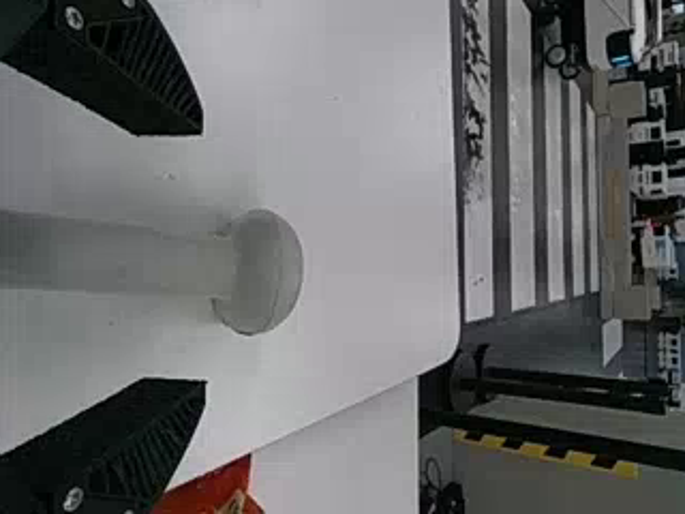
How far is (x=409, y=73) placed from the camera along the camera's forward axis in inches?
18.85

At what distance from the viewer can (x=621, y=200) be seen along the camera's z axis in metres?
6.611

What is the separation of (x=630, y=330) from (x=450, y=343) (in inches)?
391.68

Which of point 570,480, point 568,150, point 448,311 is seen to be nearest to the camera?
point 448,311

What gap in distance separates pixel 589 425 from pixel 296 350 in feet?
7.310

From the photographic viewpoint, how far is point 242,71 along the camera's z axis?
310 mm

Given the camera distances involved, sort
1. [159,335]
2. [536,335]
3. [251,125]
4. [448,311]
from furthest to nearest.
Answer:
[536,335], [448,311], [251,125], [159,335]

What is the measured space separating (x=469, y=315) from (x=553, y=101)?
2561 mm

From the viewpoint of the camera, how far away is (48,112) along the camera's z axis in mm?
223

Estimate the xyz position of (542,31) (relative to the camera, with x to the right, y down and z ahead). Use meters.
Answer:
(1.654, -1.871, 3.707)

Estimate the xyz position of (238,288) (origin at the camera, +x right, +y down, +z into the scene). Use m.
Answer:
(-0.051, 0.015, 0.233)

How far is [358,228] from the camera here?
40.5 centimetres

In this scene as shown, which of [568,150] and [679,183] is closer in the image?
[568,150]

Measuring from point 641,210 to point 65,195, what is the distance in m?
10.162

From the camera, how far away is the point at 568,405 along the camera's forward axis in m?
2.567

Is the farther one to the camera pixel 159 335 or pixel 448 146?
pixel 448 146

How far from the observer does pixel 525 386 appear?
80.58 inches

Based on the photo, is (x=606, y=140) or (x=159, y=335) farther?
(x=606, y=140)

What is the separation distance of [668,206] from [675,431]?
8192 mm

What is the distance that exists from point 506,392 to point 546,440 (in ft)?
2.806

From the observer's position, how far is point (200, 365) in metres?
0.285

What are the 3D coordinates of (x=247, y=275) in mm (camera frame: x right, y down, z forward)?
(-46, 9, 229)

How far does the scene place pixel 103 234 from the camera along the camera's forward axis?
0.626 ft
